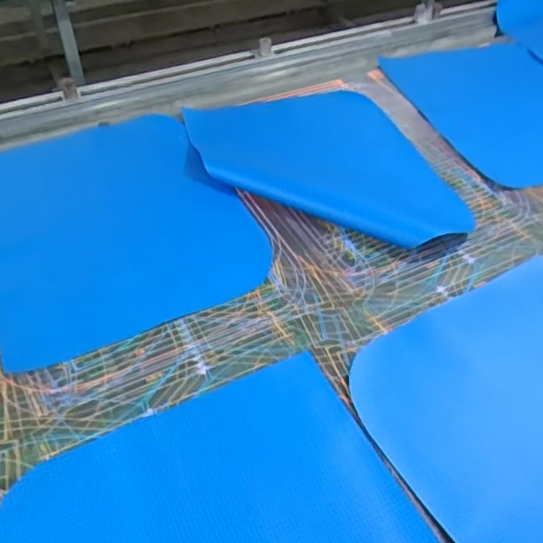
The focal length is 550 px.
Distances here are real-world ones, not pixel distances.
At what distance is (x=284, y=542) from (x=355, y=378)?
7.20 inches

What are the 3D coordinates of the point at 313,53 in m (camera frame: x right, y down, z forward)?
(0.084, -0.430, 1.084)

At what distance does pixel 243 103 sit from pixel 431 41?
473mm

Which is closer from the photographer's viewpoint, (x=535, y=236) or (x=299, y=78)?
(x=535, y=236)

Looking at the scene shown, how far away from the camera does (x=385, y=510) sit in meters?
0.499

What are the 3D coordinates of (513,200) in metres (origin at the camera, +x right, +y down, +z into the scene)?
(0.359, -0.105, 0.814)

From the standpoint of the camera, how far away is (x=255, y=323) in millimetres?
649

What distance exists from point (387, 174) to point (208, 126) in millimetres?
312

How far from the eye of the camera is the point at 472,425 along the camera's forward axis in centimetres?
57.2

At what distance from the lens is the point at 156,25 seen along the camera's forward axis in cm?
264.1

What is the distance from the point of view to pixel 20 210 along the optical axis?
779mm

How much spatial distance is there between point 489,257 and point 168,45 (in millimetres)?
2088

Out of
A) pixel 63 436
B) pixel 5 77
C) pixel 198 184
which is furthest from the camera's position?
pixel 5 77

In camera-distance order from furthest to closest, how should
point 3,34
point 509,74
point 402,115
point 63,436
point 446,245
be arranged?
1. point 3,34
2. point 509,74
3. point 402,115
4. point 446,245
5. point 63,436

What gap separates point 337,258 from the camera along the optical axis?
2.380 feet

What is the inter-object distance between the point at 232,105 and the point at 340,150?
0.794 ft

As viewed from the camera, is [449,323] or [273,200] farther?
[273,200]

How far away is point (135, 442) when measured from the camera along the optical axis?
0.538 meters

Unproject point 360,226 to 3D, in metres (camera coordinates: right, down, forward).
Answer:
(0.124, -0.062, 0.763)

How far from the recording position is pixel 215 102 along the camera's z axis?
1.002m

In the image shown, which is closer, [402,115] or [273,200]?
[273,200]

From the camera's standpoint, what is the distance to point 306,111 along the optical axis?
3.199 ft

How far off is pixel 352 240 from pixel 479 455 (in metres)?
0.318
